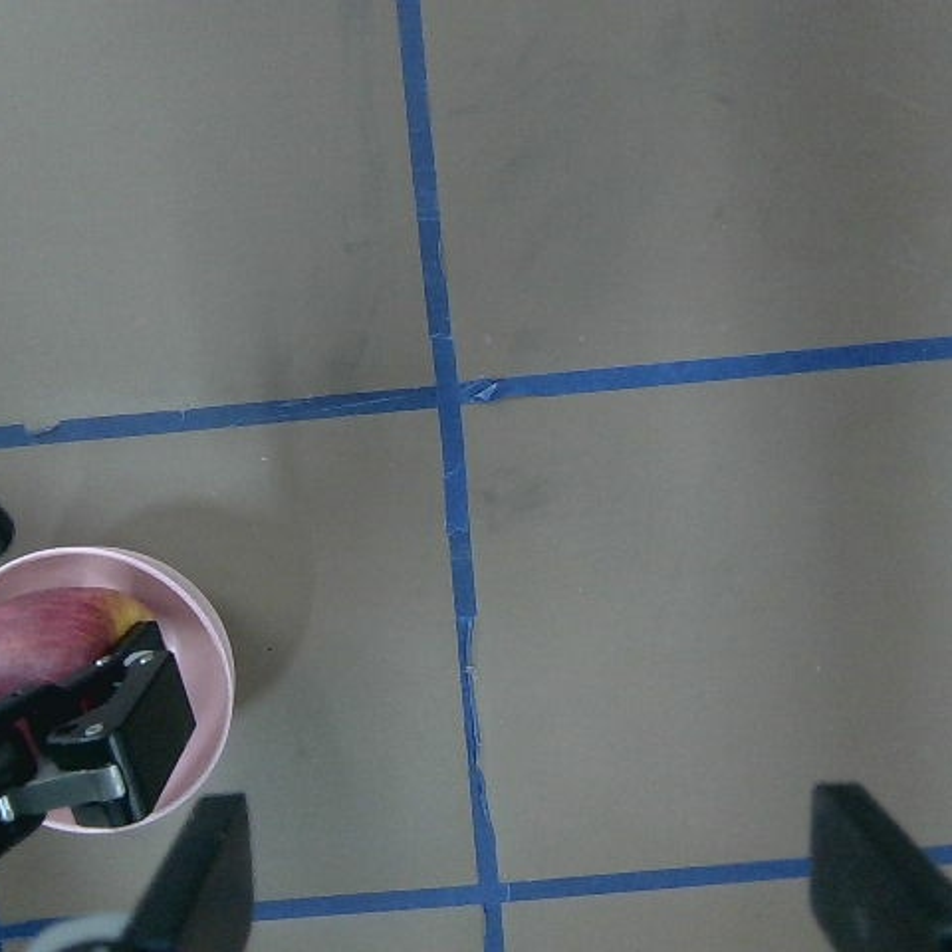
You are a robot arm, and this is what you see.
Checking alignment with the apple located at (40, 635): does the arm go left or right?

left

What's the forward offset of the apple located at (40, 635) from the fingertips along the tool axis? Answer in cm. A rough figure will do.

18 cm

